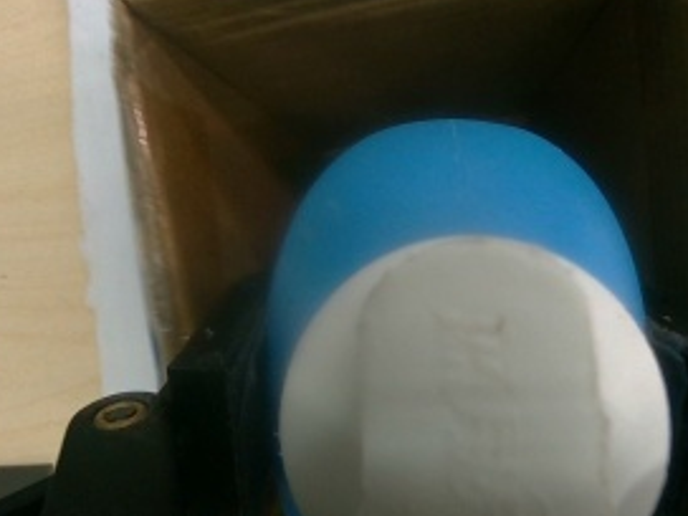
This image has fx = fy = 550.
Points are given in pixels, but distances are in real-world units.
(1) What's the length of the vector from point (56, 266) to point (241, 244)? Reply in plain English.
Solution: Measured point to point, point (56, 266) and point (241, 244) are 216 mm apart.
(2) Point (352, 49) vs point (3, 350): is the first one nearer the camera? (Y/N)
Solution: Y.
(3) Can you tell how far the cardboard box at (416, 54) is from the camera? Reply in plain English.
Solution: Looking through the camera, the cardboard box at (416, 54) is about 131 mm away.
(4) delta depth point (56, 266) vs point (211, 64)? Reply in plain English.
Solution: Taking point (211, 64) as the reference, point (56, 266) is farther away by 183 mm.
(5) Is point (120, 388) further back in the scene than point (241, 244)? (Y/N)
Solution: Y.
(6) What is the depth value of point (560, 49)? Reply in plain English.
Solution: Looking through the camera, point (560, 49) is about 138 mm away.
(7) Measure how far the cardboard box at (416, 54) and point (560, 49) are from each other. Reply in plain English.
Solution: The vector from the cardboard box at (416, 54) to point (560, 49) has a length of 39 mm.
